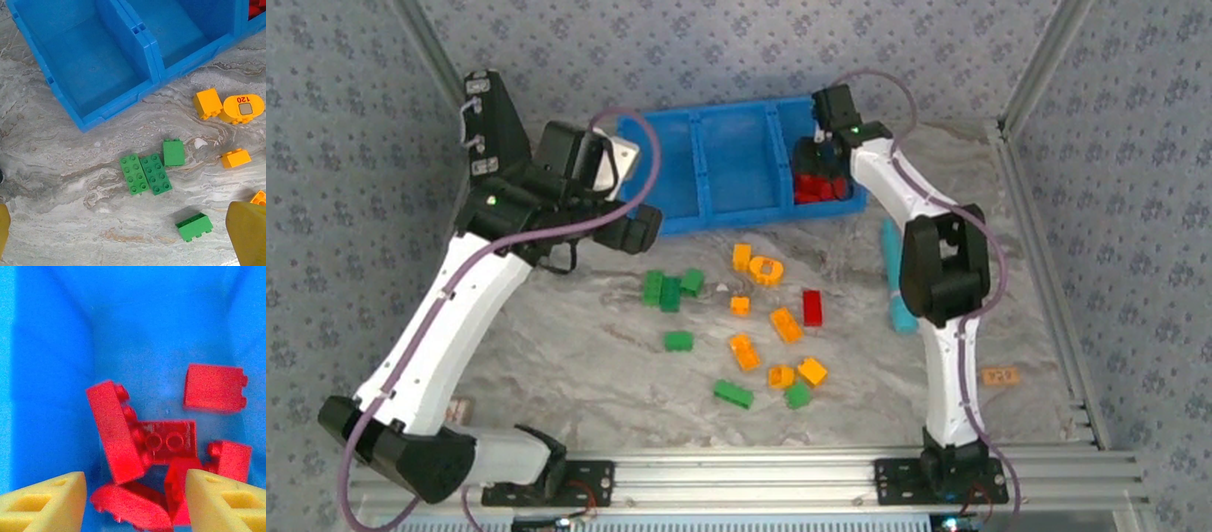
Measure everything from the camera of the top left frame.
Question: What is the forward (approach-axis) distance from the jaw tips to the green legos near (147, 173)? Roughly is fine.
Answer: 23 centimetres

Question: How far do I need to slide sideways to line up with the green legos near (147, 173)? Roughly is fine.
Answer: 5 centimetres right

